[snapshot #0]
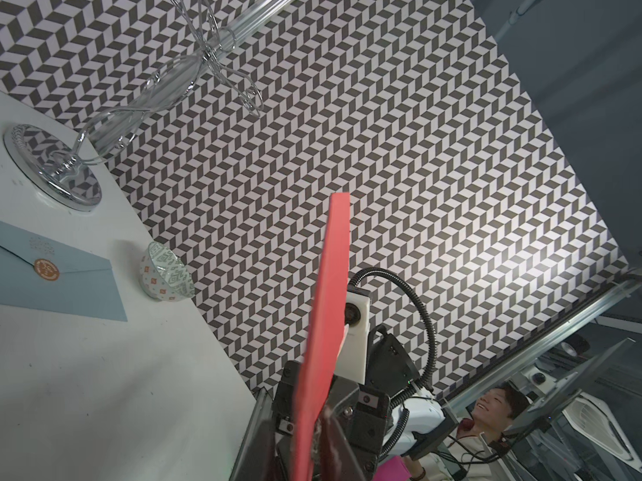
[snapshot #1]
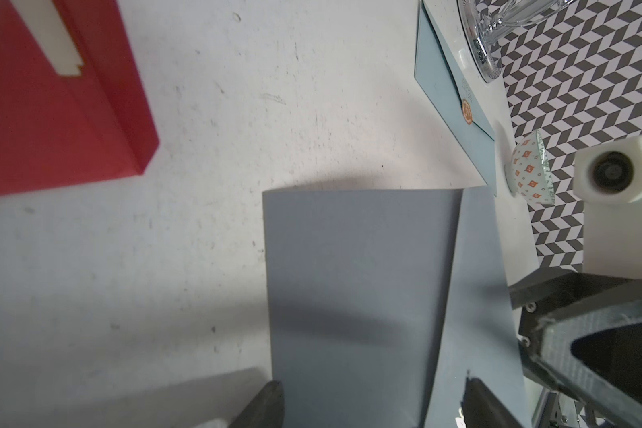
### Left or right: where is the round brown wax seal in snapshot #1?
right

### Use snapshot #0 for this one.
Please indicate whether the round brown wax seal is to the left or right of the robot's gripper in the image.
left

